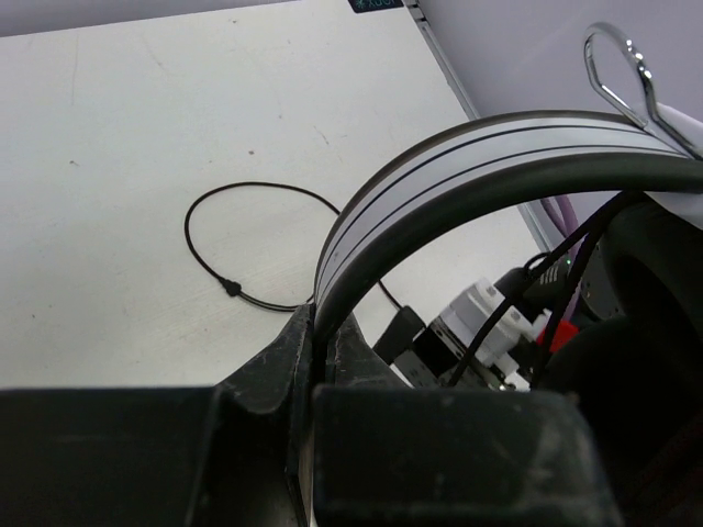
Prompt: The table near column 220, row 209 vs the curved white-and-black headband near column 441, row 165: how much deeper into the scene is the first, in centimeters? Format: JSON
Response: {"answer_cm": 43.4}

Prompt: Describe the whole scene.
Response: A pale, slightly marked tabletop fills much of the view, with a thin black cord looped on it. A curved white band with black edges arches across the right side, near a bent metal wire piece. Below it are black and white connector-like parts, a bit of red and some dark cords, while dark gripper parts fill the bottom edge.

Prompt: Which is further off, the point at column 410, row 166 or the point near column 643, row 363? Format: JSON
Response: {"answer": "point near column 643, row 363"}

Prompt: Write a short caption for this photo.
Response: Curved band and cords over a pale tabletop

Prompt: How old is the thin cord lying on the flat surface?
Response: The photo doesn't show how old the cord is.

